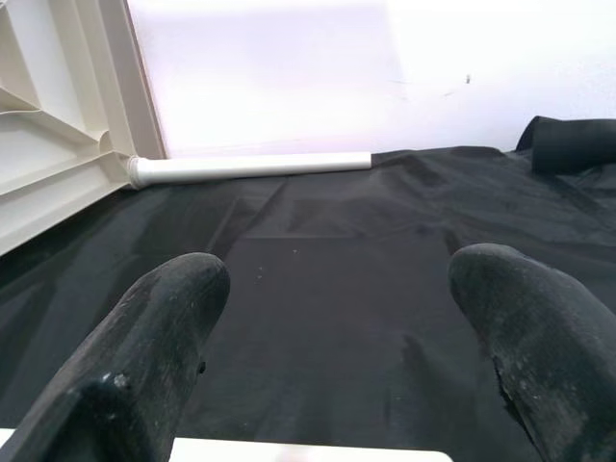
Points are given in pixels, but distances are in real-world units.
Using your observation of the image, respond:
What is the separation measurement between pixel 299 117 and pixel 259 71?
0.098m

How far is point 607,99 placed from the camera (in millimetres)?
561

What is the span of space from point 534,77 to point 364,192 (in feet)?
1.079

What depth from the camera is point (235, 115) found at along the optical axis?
66.0 cm

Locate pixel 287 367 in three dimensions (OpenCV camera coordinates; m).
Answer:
(-0.010, 0.076, 0.210)

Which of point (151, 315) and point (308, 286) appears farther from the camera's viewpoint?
point (308, 286)

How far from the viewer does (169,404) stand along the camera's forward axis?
2.71 inches

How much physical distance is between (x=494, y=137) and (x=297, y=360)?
0.541m

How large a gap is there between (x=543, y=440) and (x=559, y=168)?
49.4cm

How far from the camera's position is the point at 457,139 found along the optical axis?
62.2cm

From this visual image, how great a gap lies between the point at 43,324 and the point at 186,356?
24.1cm

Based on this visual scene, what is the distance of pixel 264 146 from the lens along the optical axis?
66.9cm

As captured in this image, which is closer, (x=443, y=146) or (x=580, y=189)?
(x=580, y=189)

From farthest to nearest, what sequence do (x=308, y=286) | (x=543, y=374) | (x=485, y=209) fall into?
(x=485, y=209)
(x=308, y=286)
(x=543, y=374)

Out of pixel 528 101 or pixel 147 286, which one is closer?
pixel 147 286

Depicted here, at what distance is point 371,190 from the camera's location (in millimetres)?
499

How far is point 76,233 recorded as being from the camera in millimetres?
423

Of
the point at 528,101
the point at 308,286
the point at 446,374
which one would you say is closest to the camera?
the point at 446,374

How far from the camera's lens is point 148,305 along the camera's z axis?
70 millimetres

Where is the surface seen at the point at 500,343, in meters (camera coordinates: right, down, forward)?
(0.040, 0.024, 0.080)

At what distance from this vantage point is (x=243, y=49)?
62.5 centimetres

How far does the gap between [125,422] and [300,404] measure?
142 mm

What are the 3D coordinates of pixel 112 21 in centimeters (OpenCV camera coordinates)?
(-27.5, -29.1, 55.4)
